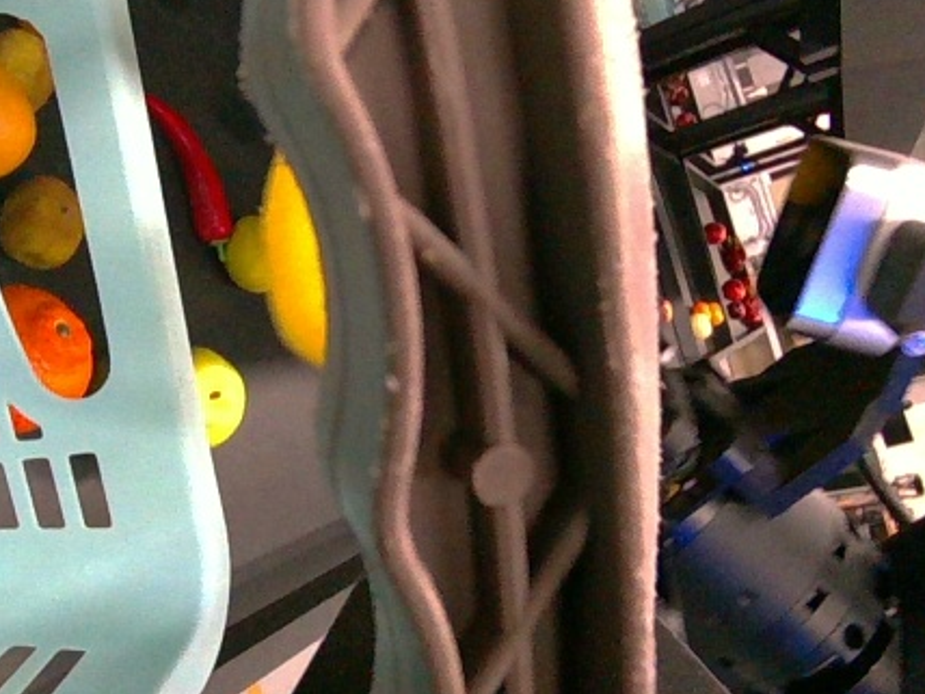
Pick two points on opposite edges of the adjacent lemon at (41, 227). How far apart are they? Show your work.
Real span ≈ 6.4 cm
Edges: (41, 176), (41, 269)
Span in pixels = 269 - 176 = 93 px
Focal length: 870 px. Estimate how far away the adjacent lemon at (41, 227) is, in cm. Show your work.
Distance from the camera = focal length * real span / span in pixels = 870 * 6.4 / 93 = 59.9 cm
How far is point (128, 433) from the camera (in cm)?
23.9
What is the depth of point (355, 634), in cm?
7.8
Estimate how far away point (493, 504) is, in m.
0.066
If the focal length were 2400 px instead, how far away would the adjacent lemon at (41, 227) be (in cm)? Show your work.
Distance from the camera = focal length * real span / span in pixels = 2400 * 6.4 / 93 = 165.2 cm
